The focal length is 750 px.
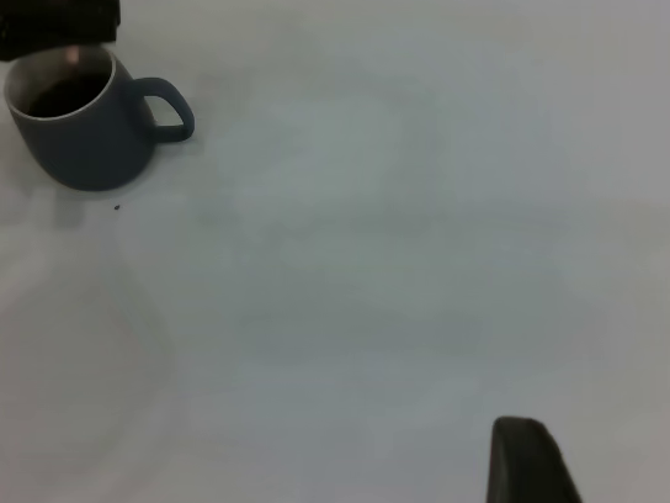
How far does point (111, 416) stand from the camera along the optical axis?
50.3cm

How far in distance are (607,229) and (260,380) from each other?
275 millimetres

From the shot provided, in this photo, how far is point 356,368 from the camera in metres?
0.510

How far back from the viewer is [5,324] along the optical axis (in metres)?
0.543

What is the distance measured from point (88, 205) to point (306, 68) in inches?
8.63

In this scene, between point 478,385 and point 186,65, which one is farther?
point 186,65

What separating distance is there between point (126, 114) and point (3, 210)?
0.131 metres

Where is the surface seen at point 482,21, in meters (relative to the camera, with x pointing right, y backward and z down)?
(0.130, -0.673, -0.204)

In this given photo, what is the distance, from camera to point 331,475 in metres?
0.474

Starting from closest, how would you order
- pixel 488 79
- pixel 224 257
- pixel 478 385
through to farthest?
pixel 478 385 < pixel 224 257 < pixel 488 79

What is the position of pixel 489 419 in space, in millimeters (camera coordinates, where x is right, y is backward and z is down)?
(100, -487, 109)

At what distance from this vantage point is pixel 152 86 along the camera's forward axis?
0.588 meters

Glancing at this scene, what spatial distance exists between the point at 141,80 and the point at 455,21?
282 millimetres

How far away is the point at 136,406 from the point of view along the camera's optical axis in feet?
1.656

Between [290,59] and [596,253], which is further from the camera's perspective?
[290,59]

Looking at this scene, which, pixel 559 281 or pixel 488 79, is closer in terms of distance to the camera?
pixel 559 281

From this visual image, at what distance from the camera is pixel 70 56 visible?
1.881 feet

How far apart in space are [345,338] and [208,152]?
20.2 centimetres

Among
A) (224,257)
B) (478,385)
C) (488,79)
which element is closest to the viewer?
(478,385)

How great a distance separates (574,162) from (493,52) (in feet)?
0.429

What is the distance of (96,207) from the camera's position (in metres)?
0.592

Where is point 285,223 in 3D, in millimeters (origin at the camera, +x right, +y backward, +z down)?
(-38, -574, -21)

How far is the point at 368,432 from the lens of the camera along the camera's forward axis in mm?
487
